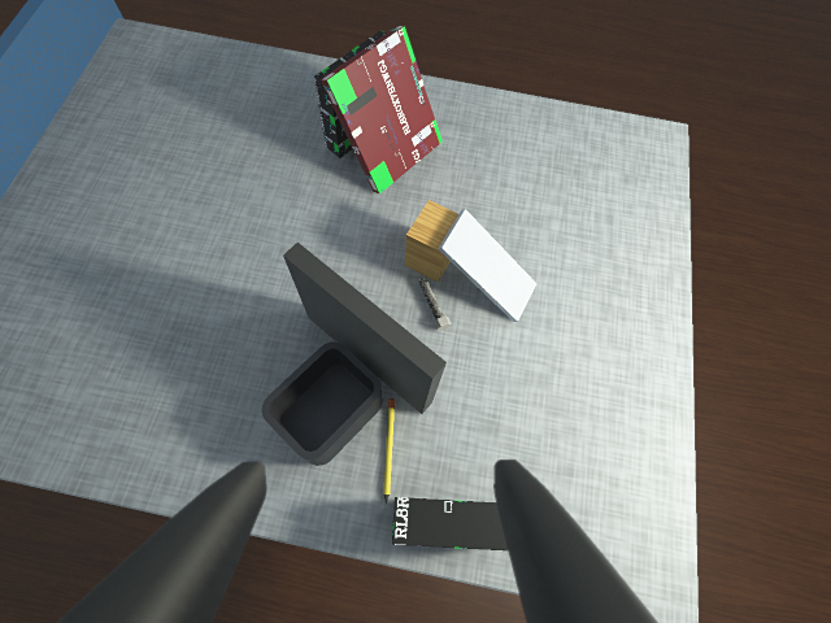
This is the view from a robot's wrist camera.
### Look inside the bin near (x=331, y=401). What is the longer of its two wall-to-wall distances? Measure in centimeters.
9.9 cm.

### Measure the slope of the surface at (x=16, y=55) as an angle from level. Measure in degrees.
90 degrees.

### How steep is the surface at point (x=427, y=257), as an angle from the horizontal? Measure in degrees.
90 degrees.

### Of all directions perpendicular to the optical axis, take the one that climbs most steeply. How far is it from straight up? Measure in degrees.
67 degrees.

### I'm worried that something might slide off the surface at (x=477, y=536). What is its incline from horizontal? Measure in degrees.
0 degrees.

